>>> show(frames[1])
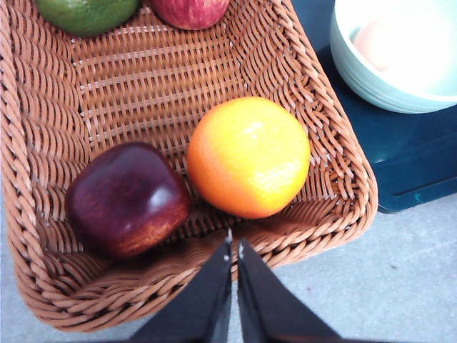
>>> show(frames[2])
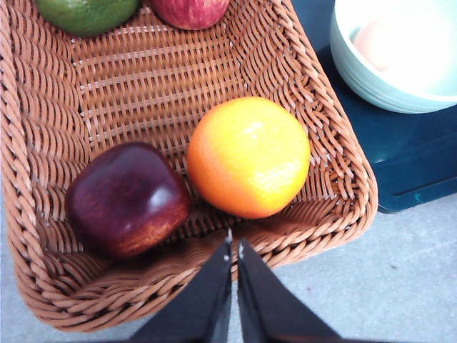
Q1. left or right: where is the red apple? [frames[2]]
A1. Left

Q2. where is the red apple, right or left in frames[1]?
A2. Left

